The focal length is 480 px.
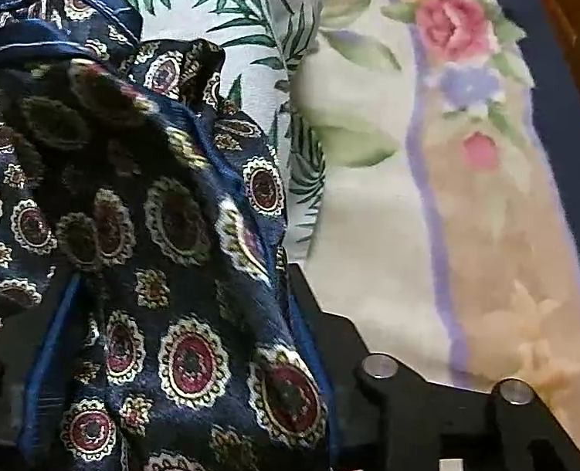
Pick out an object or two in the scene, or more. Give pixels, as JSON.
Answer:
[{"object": "floral blanket", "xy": [415, 92]}]

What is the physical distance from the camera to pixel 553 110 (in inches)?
20.74

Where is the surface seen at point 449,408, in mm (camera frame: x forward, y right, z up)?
(76, 29, -30)

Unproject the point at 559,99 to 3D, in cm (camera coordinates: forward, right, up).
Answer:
(53.6, 36.0, 15.2)

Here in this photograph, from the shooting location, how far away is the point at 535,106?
524 millimetres

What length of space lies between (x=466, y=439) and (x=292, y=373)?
0.033 meters

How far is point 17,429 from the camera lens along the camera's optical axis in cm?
6.0

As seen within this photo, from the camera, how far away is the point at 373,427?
0.236ft

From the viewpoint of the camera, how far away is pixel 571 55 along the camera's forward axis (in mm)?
1140

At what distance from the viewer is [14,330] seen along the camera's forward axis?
78 millimetres

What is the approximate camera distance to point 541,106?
526mm

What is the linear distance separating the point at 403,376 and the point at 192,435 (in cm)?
4.2

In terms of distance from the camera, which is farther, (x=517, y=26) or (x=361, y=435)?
(x=517, y=26)

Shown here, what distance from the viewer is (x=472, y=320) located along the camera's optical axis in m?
0.389

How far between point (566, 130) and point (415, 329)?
13.30 inches

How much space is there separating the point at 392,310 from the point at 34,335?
1.108ft
